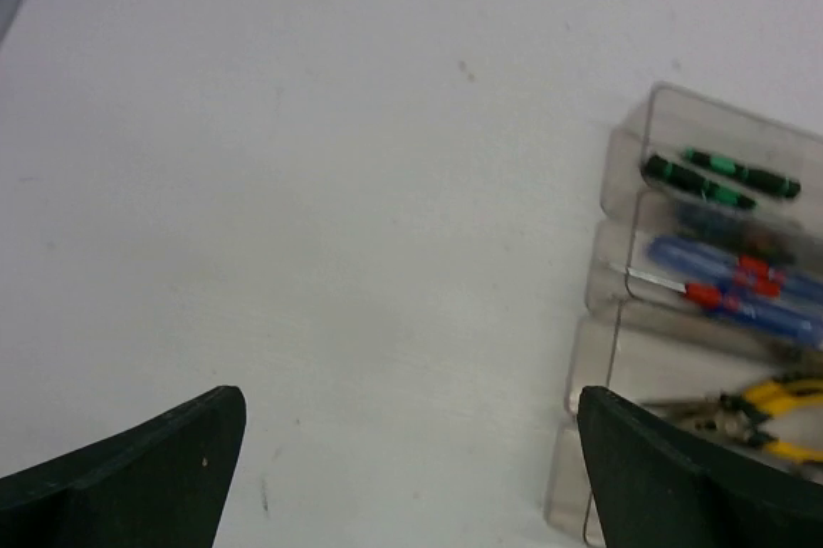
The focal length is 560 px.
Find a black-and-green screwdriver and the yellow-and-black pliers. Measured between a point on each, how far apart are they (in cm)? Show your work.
Black-and-green screwdriver: pixel (761, 180), depth ≈ 44.3 cm
Yellow-and-black pliers: pixel (729, 417), depth ≈ 39.0 cm
Offset in the image plane ≈ 19.1 cm
Depth offset = 44.3 − 39.0 = 5.3 cm
Straight-line distance = √(offset in the image plane² + depth offset²) = √(19.1² + 5.3²) = 19.8 cm
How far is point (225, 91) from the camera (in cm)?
38.8
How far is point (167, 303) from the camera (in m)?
0.36
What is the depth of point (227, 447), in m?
0.14
